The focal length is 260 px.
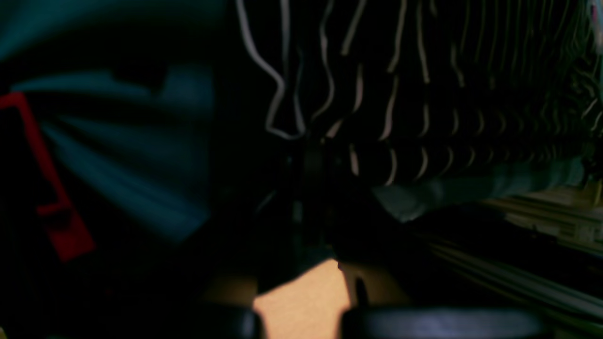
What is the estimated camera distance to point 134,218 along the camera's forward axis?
0.093 meters

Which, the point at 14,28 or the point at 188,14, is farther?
the point at 188,14

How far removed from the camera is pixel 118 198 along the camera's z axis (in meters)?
0.090

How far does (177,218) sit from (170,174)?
0.059 feet

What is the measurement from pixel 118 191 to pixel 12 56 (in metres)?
0.047

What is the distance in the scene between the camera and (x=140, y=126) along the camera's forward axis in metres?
0.090

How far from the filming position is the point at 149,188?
96mm

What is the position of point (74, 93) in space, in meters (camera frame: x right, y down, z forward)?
(-0.073, -0.025, 0.080)

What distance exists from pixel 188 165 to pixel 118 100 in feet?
0.102

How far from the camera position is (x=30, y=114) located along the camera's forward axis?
74mm

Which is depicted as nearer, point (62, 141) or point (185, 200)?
point (62, 141)

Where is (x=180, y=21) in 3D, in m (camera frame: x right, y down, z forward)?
(-0.045, -0.053, 0.090)

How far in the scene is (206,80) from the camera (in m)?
0.096

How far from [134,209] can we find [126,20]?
6.4 centimetres

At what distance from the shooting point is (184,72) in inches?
3.71

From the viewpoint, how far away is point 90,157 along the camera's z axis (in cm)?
8.4

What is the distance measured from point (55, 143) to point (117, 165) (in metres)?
0.017

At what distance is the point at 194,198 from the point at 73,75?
0.182 ft

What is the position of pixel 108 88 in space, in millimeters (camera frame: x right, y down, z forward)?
(-66, -28, 84)

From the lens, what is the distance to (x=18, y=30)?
0.070 meters
